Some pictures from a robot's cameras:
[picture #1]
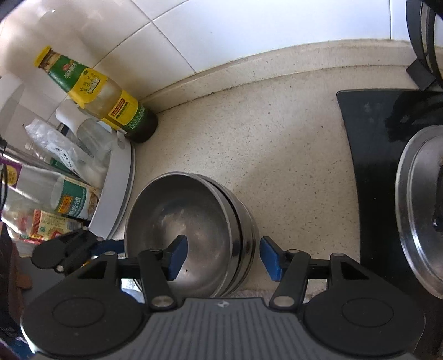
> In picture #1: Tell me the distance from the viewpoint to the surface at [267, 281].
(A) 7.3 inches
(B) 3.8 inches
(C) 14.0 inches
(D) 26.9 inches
A
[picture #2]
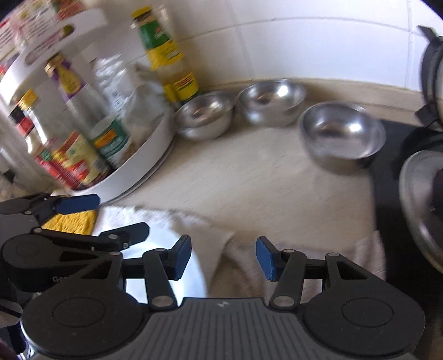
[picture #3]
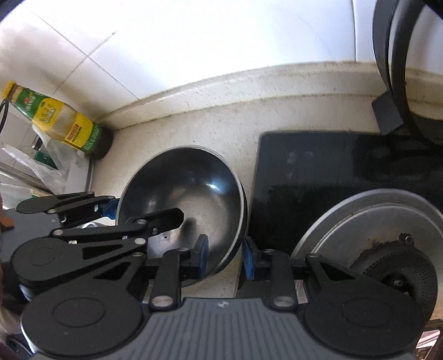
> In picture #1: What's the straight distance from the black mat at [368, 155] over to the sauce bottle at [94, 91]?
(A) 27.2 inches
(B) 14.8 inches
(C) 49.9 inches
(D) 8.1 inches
B
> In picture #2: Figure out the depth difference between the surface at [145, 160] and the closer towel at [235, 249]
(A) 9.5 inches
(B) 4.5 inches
B
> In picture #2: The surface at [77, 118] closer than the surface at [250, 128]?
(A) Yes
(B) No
A
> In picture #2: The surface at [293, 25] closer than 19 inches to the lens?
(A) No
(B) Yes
B
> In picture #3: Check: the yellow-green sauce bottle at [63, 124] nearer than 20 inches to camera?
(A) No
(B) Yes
B
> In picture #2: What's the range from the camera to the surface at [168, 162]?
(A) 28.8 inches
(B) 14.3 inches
B
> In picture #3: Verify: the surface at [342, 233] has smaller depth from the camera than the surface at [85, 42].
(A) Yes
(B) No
A
